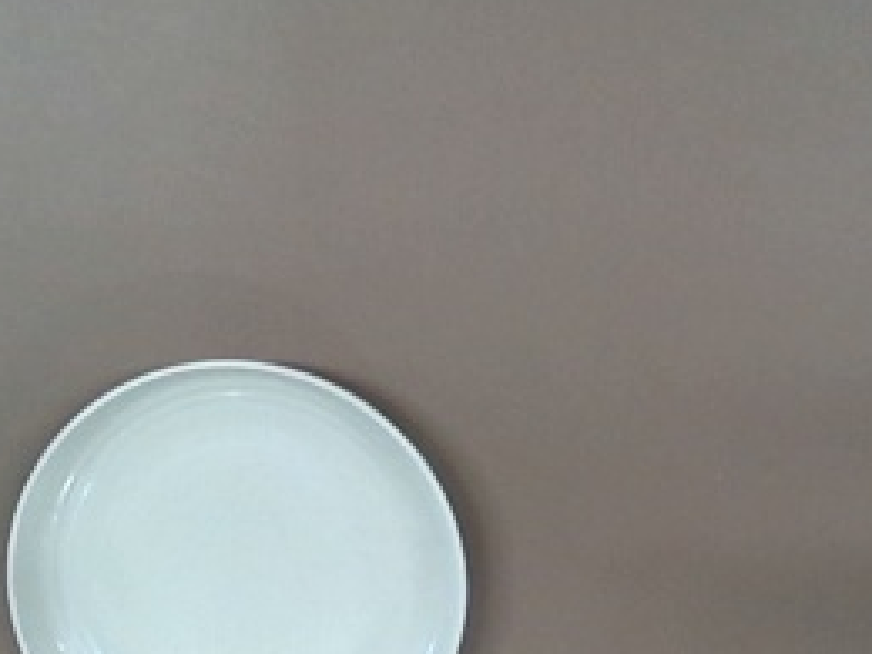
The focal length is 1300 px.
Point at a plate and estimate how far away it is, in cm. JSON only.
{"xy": [239, 551], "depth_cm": 57.6}
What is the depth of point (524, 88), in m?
0.545
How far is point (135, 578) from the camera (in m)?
0.579
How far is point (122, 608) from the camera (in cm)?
58.1
